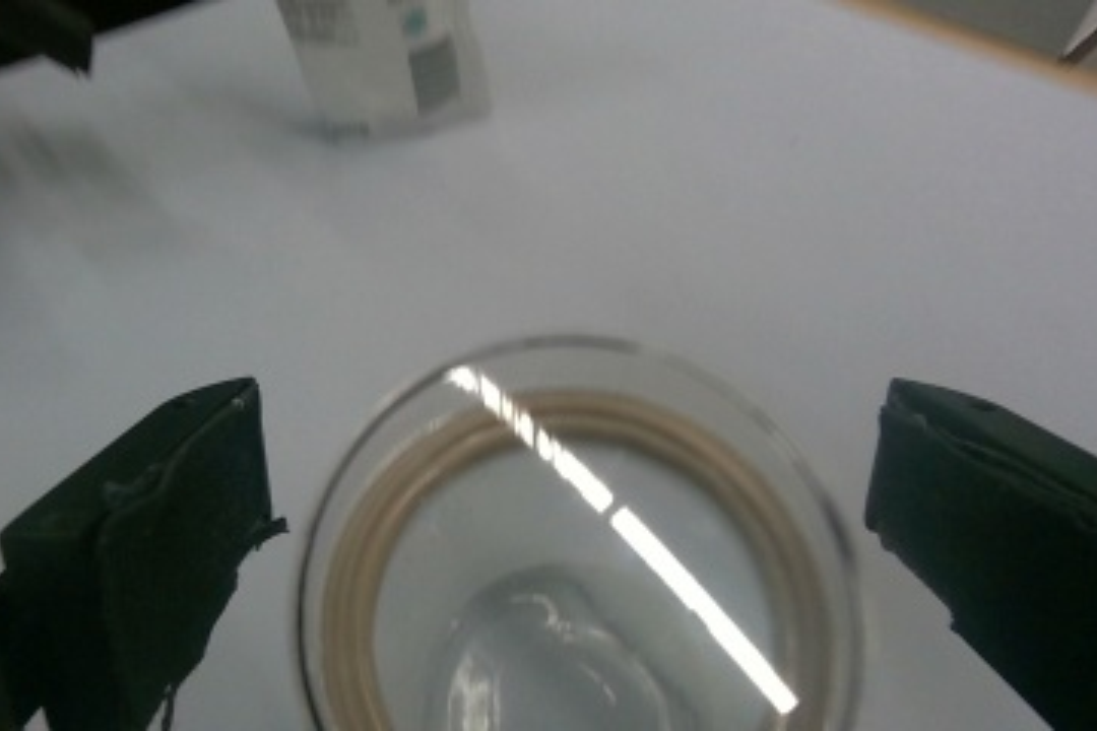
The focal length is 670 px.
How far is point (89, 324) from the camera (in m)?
0.267
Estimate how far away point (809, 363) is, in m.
0.235
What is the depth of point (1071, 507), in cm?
6.2
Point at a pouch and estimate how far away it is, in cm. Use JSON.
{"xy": [385, 50], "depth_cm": 29.3}
